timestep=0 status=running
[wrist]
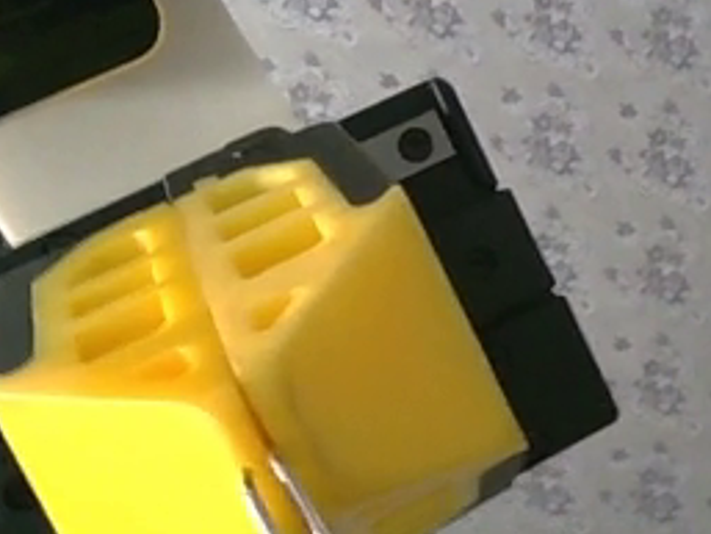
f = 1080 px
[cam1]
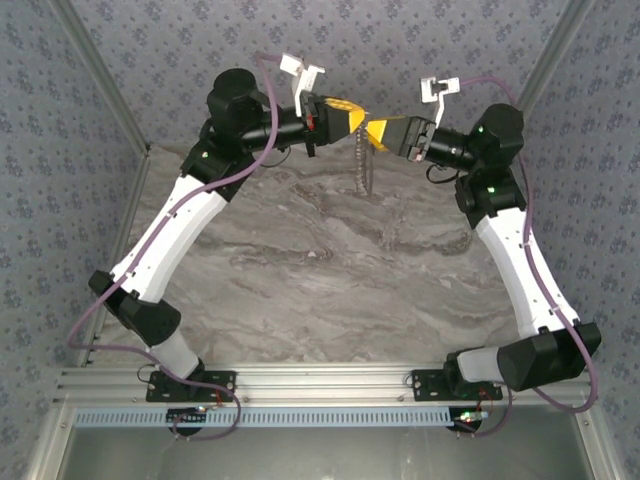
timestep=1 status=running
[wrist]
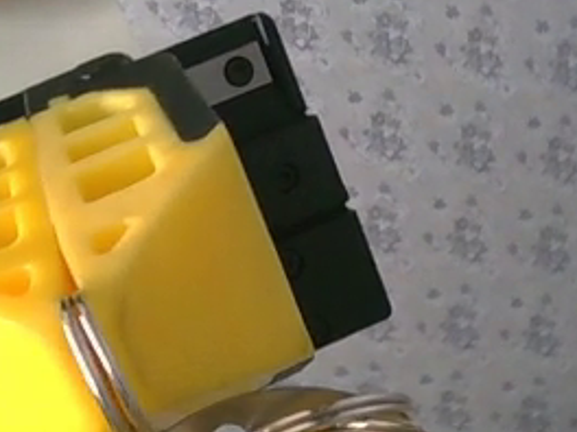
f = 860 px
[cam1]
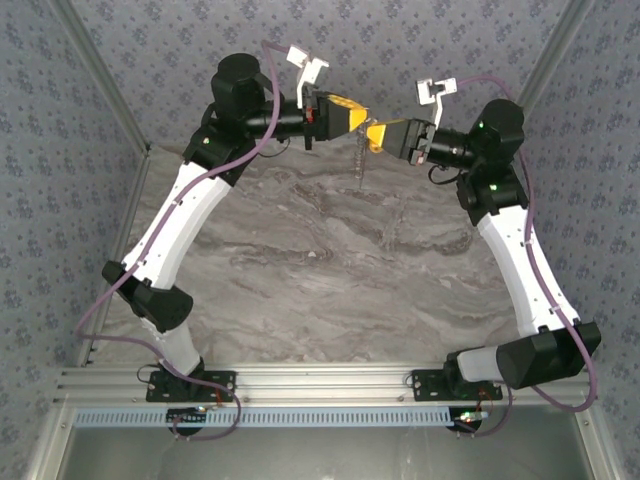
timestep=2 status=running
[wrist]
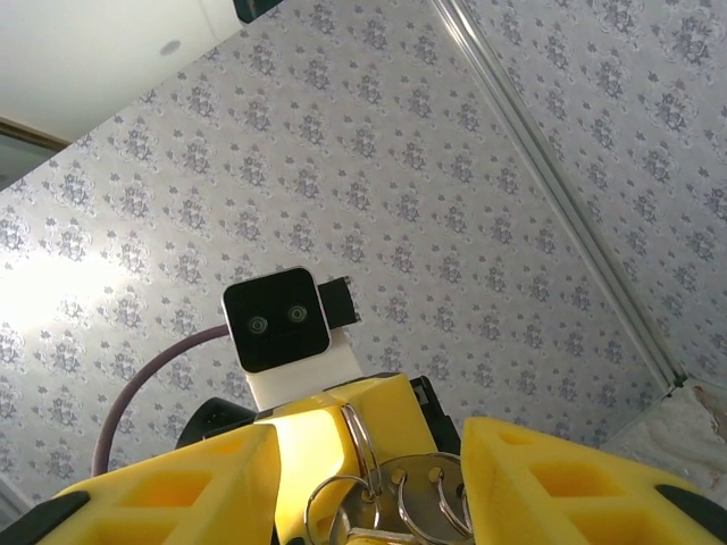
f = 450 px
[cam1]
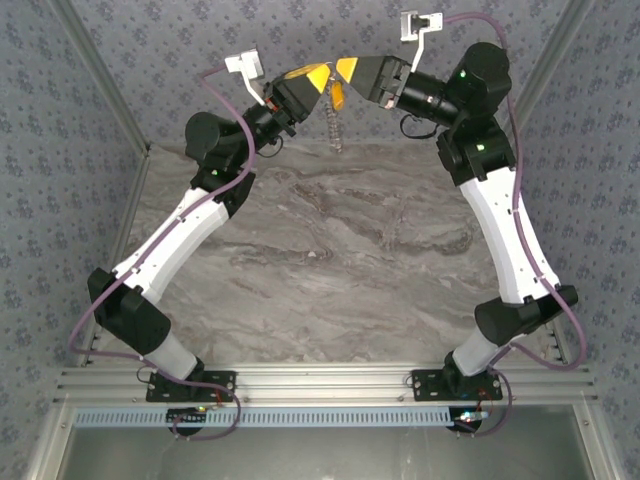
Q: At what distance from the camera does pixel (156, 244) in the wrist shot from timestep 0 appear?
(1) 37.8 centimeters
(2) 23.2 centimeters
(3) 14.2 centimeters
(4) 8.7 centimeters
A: (3)
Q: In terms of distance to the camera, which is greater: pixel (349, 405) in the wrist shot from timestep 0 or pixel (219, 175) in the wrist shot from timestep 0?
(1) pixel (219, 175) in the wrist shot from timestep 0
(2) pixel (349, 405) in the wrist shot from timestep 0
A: (1)
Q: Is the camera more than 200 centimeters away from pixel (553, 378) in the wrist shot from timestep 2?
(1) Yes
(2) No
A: (2)
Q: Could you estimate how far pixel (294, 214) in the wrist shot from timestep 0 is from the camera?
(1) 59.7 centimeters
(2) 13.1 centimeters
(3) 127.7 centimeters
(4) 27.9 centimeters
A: (2)
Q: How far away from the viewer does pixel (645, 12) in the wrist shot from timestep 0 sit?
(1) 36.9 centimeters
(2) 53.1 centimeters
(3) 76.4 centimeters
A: (3)
